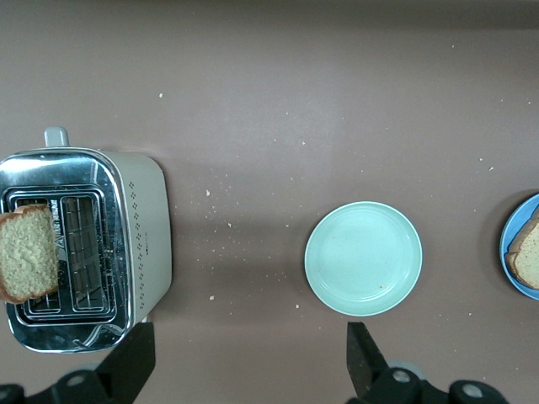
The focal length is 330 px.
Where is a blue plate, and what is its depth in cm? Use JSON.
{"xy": [525, 210], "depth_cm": 54.8}
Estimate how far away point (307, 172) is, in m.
0.551
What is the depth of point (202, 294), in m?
0.574
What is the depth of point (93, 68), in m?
0.528
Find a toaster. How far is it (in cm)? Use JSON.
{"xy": [105, 197], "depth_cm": 37.2}
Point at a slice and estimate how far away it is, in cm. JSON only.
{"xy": [29, 261], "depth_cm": 36.5}
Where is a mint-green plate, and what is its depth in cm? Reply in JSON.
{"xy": [364, 254], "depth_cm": 56.3}
